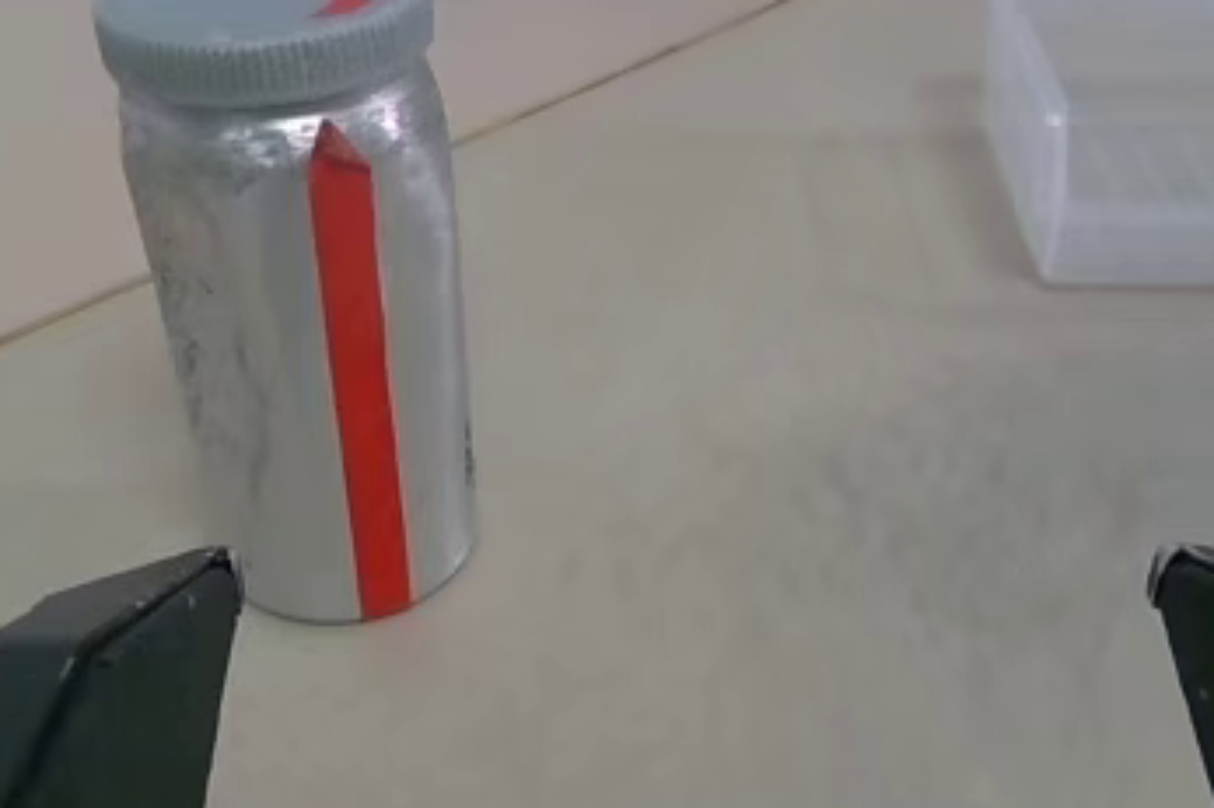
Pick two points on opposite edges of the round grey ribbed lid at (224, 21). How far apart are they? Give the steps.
Real size ≈ 5.0 cm
Endpoints: (96, 28), (431, 12)
Apparent size = √((431 - 96)² + (28 - 12)²) = 335 px
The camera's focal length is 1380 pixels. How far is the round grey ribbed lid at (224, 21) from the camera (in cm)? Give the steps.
Distance from the camera = focal length · real size / apparent size = 1380 · 5.0 / 335 = 20.6 cm
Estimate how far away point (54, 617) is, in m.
0.082
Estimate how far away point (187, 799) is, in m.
0.091
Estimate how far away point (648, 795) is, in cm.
22.9
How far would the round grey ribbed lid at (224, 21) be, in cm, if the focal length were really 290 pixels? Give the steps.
Distance from the camera = focal length · real size / apparent size = 290 · 5.0 / 335 = 4.3 cm
